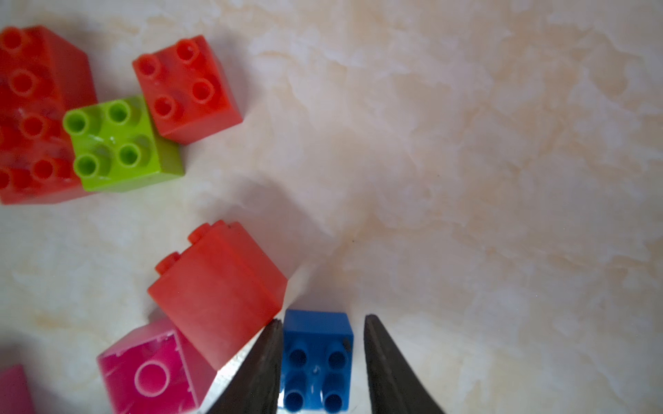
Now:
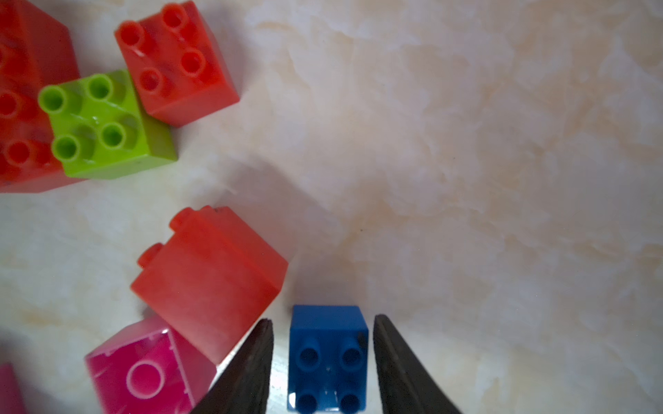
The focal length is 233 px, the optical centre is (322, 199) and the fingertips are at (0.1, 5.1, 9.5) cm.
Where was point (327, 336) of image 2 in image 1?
[315, 339]
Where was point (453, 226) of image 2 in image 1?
[437, 238]
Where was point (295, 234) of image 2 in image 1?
[292, 245]
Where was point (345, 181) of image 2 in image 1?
[338, 196]
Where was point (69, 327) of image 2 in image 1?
[78, 331]
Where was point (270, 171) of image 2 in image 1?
[272, 187]
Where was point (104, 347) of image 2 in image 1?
[115, 348]
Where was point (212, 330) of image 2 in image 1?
[215, 337]
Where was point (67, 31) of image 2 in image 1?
[86, 57]
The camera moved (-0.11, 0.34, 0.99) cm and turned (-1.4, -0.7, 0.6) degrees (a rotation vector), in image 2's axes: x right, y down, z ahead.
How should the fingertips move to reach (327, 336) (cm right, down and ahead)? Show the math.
In image 1: (315, 339)
Lens distortion: small
Corrected for the turn = (315, 339) rotated by (1.4, 0.7, -0.6) degrees = (319, 331)
Parallax in x = 319 - 327 = -8 px, too small to triangulate
Depth ~ 8.9 cm
Right of the camera ~ 0.2 cm
Down from the camera ~ 4.9 cm
Offset = (right, down, depth) - fingertips = (0.2, 4.9, 8.9) - (0.1, 5.1, 9.5) = (0.1, -0.2, -0.6) cm
Would the fingertips close on that exact spot? yes
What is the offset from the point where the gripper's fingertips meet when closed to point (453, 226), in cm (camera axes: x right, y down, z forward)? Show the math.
In image 1: (437, 238)
Lens distortion: small
Corrected for the turn = (437, 238) rotated by (1.4, 0.7, -0.6) degrees = (440, 231)
Parallax in x = 440 - 453 = -13 px
Pixels from centre = 440 - 322 = 118 px
Depth = (focal length * move right - pixels from centre * move ahead) / parallax = (233 * (-0.11) - 118 * 0.99) / (-13) = (-25.63 - 116.82) / (-13) = -142.45 / (-13) = 11.0 cm
Right of the camera = (x - centre x) * depth / focal length = (453 - 322) * 11.0 / 233 = 6.2 cm
Down from the camera = (y - centre y) * depth / focal length = (226 - 199) * 11.0 / 233 = 1.3 cm
Offset = (right, down, depth) - fingertips = (6.2, 1.3, 11.0) - (0.1, 5.1, 9.5) = (6.1, -3.8, 1.5) cm
Would the fingertips close on that exact spot? no
